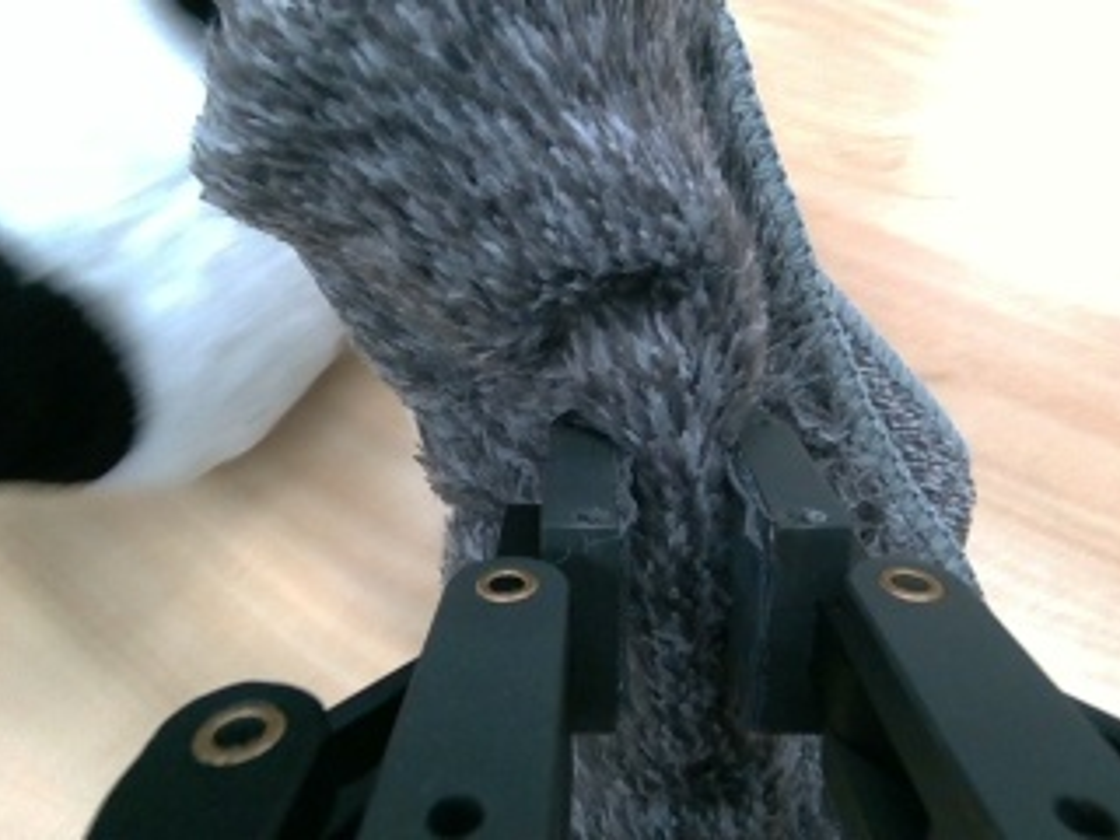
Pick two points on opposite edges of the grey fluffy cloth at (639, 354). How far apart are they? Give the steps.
Physical span ≈ 6.5 cm
Edges: (433, 474), (811, 254)
Apparent span = sqrt((811 - 433)^2 + (474 - 254)^2) = 437 px
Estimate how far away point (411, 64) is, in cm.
7.8
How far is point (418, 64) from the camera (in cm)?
7.8
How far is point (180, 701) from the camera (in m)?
0.19
